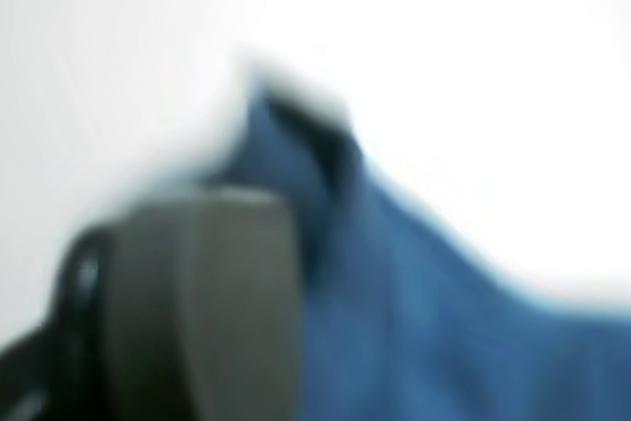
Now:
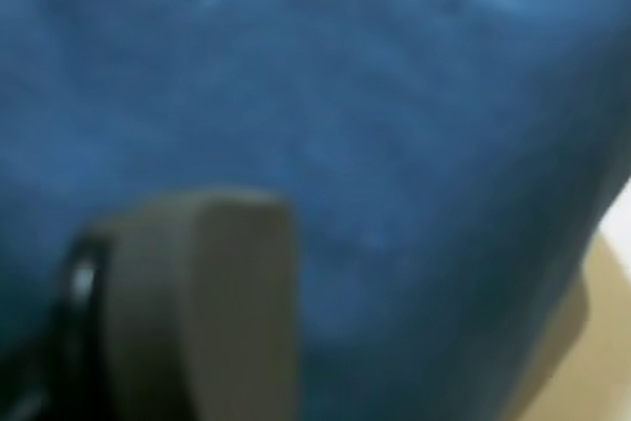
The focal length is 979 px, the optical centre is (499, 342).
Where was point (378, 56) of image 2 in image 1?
out of view
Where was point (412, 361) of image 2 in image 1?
out of view
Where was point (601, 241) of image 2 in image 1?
out of view
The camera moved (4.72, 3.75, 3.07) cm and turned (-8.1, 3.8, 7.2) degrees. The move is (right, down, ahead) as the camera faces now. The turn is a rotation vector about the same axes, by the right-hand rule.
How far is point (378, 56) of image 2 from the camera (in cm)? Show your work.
Same point in image 1: out of view, so can't triangulate
Depth by eye ≈ 16.2 cm
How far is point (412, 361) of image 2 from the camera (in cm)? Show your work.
Same point in image 1: out of view, so can't triangulate
Depth by eye ≈ 14.4 cm
